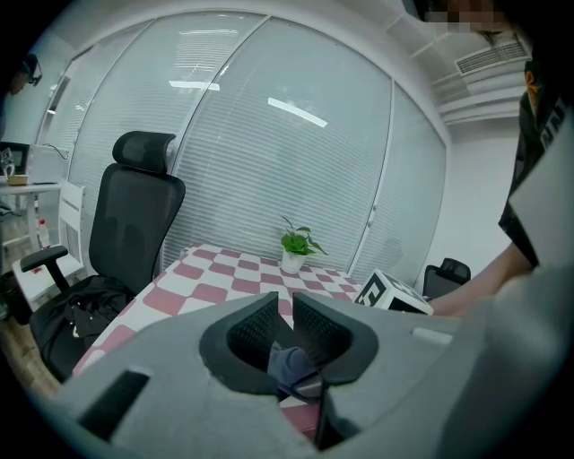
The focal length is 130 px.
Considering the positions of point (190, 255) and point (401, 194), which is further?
point (401, 194)

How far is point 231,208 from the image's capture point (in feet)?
1.987

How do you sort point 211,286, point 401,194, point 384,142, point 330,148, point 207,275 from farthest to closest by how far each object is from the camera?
point 401,194 → point 384,142 → point 330,148 → point 207,275 → point 211,286

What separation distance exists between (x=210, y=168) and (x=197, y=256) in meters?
0.397

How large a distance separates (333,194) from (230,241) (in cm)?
58.7

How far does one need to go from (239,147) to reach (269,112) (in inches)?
9.39

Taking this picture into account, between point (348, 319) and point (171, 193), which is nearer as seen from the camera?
point (348, 319)

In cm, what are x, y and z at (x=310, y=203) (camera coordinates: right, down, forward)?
(11.9, -12.3, 68.3)

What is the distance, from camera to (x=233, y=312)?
71 millimetres

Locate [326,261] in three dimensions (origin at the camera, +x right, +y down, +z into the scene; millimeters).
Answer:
(226, 198, 767)

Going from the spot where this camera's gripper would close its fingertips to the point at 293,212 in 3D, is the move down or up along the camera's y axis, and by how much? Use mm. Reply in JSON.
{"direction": "up", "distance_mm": 132}

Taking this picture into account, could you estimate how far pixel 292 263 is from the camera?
21.63 inches

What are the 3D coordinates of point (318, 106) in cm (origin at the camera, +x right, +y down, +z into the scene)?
(17.2, -67.0, 58.7)

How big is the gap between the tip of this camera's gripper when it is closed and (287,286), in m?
0.378

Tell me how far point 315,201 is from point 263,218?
0.279m

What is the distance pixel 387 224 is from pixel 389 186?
267 mm

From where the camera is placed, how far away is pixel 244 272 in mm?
462

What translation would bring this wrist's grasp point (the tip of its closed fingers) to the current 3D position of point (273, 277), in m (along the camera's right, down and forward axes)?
(-0.059, 0.135, 0.383)

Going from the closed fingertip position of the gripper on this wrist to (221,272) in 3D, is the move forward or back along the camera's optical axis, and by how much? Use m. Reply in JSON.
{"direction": "forward", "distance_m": 0.298}

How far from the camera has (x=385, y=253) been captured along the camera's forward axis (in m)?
0.872

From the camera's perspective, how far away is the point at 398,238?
88.5cm

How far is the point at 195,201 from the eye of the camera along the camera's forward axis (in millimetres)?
562

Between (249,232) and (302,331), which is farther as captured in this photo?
(249,232)

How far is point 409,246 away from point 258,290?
1280 millimetres

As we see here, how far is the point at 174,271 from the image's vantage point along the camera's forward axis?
0.315 m

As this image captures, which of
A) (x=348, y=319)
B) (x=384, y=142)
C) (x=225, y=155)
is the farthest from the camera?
(x=384, y=142)

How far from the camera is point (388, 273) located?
0.937 metres
